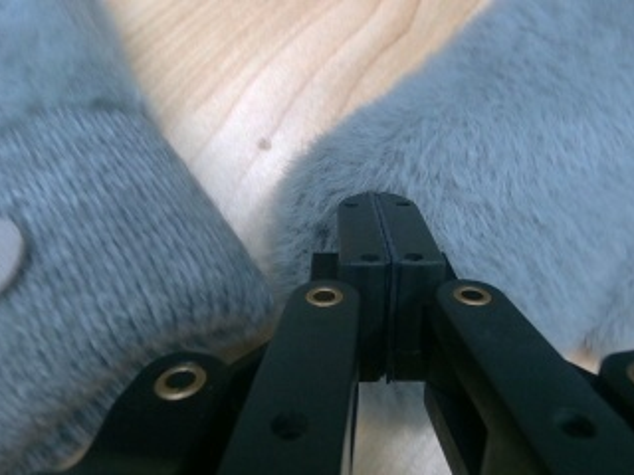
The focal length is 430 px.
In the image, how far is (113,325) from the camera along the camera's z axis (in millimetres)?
73

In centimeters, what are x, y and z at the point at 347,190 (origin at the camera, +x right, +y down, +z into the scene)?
(0.8, -1.3, 11.6)

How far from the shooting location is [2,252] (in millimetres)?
78

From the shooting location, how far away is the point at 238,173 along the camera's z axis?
0.432ft

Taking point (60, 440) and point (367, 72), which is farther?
point (367, 72)

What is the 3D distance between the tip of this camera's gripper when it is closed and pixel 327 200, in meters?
0.019

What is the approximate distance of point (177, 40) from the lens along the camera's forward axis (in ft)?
0.493

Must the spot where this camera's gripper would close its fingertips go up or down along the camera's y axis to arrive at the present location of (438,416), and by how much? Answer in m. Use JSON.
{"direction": "down", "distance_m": 0.029}

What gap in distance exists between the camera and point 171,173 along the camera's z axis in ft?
0.314

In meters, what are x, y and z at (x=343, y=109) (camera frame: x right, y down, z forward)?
(0.009, -0.042, 0.142)

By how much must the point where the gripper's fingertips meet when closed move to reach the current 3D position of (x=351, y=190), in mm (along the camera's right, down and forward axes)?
(-8, -15, 5)

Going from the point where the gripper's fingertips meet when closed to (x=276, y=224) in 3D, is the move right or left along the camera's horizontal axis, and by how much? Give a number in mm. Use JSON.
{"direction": "left", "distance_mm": 28}

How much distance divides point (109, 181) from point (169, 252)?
21 millimetres

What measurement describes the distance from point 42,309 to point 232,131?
8.0 cm

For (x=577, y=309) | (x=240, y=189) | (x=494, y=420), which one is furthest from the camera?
(x=240, y=189)

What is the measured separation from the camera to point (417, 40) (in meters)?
0.155

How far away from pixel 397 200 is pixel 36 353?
0.078 meters

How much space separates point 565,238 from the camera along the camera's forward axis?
0.109 metres

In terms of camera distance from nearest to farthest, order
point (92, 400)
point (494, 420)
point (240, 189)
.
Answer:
point (494, 420), point (92, 400), point (240, 189)

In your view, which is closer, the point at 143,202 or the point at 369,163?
the point at 143,202

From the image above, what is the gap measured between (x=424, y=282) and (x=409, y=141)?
57 mm

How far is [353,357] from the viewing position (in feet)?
0.198

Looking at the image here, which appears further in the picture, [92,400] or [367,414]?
[367,414]

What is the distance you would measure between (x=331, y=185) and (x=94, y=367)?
0.232 ft

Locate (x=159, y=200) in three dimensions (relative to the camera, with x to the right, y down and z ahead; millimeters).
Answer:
(-31, -7, 87)

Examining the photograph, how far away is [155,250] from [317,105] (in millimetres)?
83

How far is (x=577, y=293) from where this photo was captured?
10.3 centimetres
